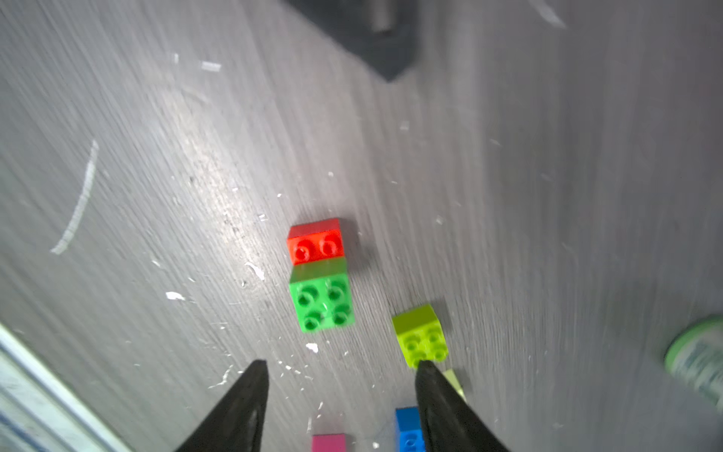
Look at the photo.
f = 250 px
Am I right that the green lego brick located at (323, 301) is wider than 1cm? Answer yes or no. yes
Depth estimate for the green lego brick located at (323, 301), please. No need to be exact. 6in
